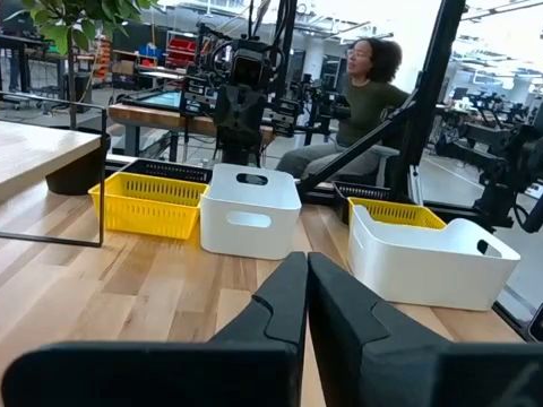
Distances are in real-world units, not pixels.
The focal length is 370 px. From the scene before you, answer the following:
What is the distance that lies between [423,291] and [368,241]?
9.8 cm

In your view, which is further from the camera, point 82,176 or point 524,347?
point 82,176

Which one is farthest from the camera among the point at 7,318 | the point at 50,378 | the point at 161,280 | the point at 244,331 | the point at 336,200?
the point at 336,200

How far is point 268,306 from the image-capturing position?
0.228 feet

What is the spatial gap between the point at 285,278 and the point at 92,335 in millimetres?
320

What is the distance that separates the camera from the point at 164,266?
0.466 m

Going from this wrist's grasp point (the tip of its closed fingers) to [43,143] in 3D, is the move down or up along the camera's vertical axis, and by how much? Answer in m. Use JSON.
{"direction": "up", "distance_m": 0.083}

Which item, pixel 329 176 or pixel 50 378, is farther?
pixel 329 176

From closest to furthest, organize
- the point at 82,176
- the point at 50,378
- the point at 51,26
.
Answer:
1. the point at 50,378
2. the point at 51,26
3. the point at 82,176

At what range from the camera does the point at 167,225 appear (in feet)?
1.744

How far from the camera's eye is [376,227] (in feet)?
1.779

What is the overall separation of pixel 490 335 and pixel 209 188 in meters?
0.427

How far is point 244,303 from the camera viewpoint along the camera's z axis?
0.418 m

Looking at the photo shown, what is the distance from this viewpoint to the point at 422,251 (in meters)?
0.430

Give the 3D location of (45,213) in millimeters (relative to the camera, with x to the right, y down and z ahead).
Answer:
(-341, 15, 556)

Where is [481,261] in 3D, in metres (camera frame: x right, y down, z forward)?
(0.256, 0.071, 0.438)

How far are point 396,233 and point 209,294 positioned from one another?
0.961 ft

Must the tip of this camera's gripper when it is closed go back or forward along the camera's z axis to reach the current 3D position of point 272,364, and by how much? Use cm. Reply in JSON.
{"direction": "back", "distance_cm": 7.5}

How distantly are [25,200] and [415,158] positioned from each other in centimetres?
71.9

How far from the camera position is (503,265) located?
0.441m

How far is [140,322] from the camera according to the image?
362mm

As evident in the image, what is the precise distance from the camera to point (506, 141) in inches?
30.41

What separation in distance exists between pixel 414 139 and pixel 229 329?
763 mm

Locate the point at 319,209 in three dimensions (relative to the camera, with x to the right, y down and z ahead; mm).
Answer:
(99, 13, 755)

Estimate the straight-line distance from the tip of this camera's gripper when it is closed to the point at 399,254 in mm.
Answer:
355

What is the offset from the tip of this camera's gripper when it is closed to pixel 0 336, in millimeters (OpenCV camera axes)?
(-248, 96, 209)

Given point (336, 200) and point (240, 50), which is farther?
point (336, 200)
